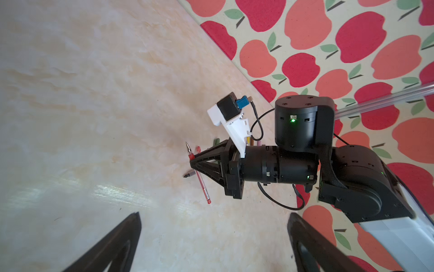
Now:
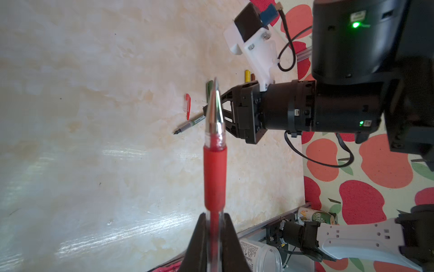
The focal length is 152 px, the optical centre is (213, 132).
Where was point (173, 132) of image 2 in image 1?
[183, 176]
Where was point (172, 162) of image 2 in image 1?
[178, 202]
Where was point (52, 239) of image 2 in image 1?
[73, 251]
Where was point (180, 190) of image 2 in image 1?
[180, 230]
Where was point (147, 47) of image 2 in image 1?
[175, 110]
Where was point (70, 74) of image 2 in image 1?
[124, 122]
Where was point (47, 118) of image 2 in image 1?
[102, 150]
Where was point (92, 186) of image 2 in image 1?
[114, 210]
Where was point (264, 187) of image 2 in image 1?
[258, 247]
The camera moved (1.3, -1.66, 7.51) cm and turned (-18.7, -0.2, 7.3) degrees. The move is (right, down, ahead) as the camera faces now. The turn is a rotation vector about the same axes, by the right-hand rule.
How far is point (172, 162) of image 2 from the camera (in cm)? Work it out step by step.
In image 1: (178, 202)
Lens distortion: small, but non-square pixels can throw off triangulation
Depth ≈ 29.1 cm
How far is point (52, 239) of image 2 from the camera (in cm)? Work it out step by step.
In image 1: (73, 251)
Lens distortion: small, but non-square pixels can throw off triangulation
Depth ≈ 18.1 cm
